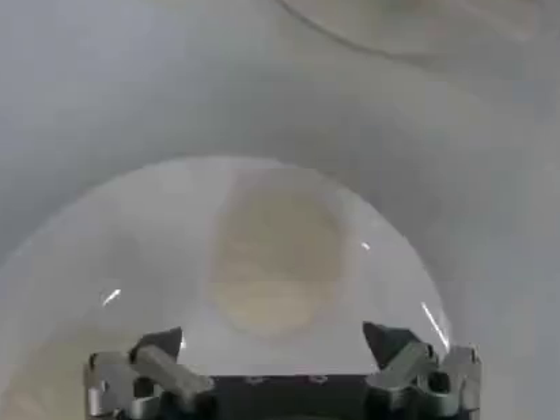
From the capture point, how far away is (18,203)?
0.24 meters

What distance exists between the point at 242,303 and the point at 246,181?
0.251 feet

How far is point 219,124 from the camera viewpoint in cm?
28.1

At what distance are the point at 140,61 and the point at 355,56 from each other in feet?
0.47

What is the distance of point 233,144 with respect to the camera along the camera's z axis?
283mm

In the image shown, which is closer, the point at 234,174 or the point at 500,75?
the point at 234,174

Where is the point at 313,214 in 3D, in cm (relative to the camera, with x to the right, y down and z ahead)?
(2.0, 0.3, 27.9)

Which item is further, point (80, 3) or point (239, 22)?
point (239, 22)

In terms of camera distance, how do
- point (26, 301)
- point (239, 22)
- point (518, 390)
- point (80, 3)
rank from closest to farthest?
point (26, 301)
point (80, 3)
point (239, 22)
point (518, 390)

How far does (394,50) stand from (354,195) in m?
0.12

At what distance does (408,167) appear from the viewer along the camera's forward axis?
12.69 inches

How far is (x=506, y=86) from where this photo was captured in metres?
0.35

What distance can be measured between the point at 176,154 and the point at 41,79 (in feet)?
0.28

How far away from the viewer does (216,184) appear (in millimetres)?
259

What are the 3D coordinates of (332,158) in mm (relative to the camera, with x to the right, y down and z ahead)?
(35, -35, 304)

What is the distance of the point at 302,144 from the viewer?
29.8 centimetres

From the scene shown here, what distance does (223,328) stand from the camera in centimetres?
27.1
